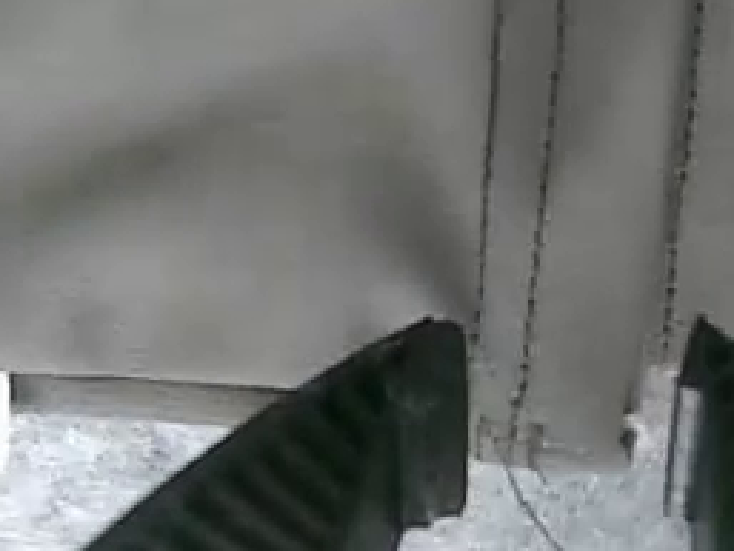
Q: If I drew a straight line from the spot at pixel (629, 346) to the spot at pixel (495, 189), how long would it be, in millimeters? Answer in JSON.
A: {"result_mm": 27}
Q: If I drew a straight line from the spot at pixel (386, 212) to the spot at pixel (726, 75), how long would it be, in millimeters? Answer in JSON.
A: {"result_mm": 40}
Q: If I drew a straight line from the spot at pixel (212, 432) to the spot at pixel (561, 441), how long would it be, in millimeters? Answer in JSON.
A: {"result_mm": 46}
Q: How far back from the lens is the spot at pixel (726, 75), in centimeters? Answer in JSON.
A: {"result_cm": 13.2}
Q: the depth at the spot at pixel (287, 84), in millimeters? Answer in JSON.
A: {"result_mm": 138}
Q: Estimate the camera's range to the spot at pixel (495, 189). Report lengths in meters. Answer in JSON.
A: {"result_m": 0.141}
